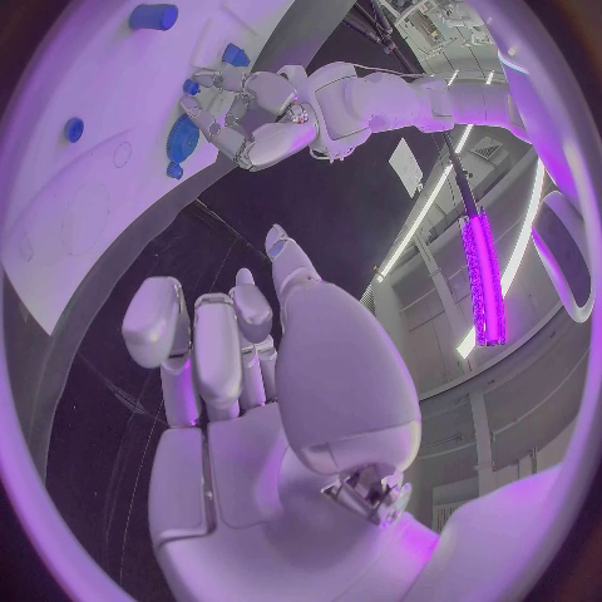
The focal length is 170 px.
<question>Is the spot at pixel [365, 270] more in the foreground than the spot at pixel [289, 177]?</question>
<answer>No.</answer>
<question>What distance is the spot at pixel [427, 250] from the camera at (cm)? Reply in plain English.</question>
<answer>216.1 cm, roughly.</answer>
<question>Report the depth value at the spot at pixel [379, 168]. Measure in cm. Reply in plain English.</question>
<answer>Its depth is about 93.6 cm.</answer>
